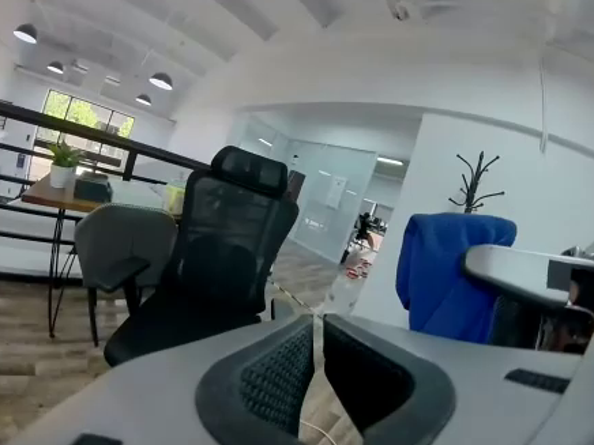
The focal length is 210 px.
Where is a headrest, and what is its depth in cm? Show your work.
Position in the image: (239, 166)
Endpoints: (214, 158), (286, 183)
Apparent size = √((286 − 214)² + (183 − 158)²) = 76 px
Physical size ≈ 34.4 cm
Distance = focal length × physical size / apparent size = 210 × 34.4 / 76 = 95.1 cm
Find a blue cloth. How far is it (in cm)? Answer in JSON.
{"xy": [450, 306], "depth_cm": 11.9}
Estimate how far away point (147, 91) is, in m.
4.010
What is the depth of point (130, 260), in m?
0.572
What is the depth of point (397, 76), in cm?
175.5
